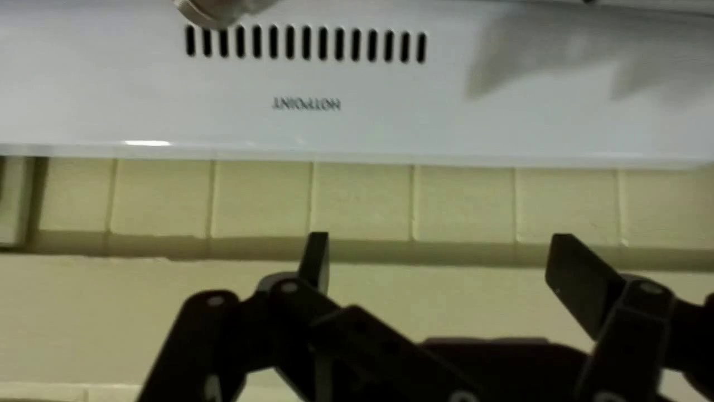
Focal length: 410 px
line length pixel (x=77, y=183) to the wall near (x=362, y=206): 24 centimeters
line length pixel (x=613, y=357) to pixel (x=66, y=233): 38 centimeters
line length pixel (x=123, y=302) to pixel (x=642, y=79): 40 centimeters
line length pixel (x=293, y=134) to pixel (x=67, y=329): 22 centimeters
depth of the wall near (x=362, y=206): 33 centimeters
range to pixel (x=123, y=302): 31 centimeters
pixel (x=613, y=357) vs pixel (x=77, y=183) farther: Pixel (x=77, y=183)
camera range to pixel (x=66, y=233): 33 centimeters
